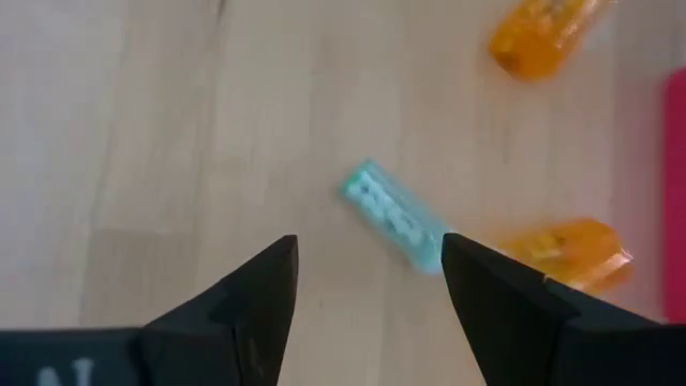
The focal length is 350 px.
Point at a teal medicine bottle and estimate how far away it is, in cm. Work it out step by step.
Pixel: (391, 219)
Edges: (382, 235), (417, 198)
Size in the image = √((417 - 382)² + (235 - 198)²) = 51 px
Physical size ≈ 2.8 cm
Distance from the camera = focal length · physical size / size in the image = 350 · 2.8 / 51 = 19.2 cm
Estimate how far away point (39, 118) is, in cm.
15.9
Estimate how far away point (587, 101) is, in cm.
21.6
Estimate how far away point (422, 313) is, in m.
0.190
